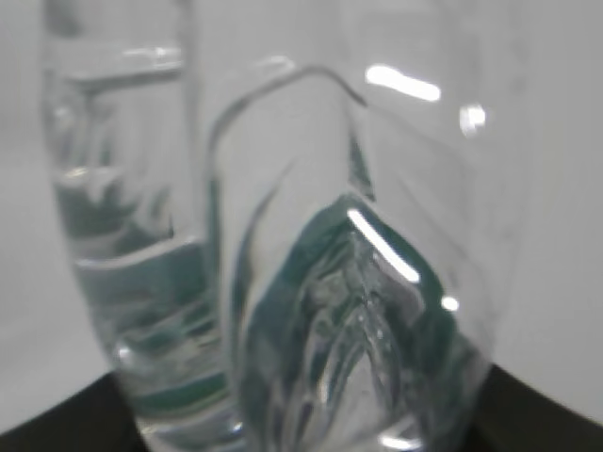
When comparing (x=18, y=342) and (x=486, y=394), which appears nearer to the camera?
(x=486, y=394)

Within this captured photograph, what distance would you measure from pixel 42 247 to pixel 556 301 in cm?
28.4

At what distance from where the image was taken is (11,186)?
233 millimetres

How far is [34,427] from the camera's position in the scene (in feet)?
0.21

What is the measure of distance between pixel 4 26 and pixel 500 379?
0.26 metres

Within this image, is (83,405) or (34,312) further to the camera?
(34,312)

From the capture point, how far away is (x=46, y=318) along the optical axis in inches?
10.02

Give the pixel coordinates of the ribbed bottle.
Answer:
(311, 282)

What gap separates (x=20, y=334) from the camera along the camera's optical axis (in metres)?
0.24

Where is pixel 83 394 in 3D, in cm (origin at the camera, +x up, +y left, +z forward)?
(-2.9, 3.4, 7.3)

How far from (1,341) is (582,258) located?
0.31 meters

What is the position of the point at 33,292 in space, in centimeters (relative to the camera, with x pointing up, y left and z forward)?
(-4.4, 14.2, 24.6)

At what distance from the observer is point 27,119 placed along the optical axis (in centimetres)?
24.0

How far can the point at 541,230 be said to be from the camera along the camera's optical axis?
0.27 meters

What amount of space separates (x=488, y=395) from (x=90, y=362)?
0.28 meters

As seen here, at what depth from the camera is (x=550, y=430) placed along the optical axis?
0.06 m

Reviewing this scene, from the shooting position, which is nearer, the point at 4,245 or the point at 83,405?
the point at 83,405

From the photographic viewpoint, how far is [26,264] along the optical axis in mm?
241
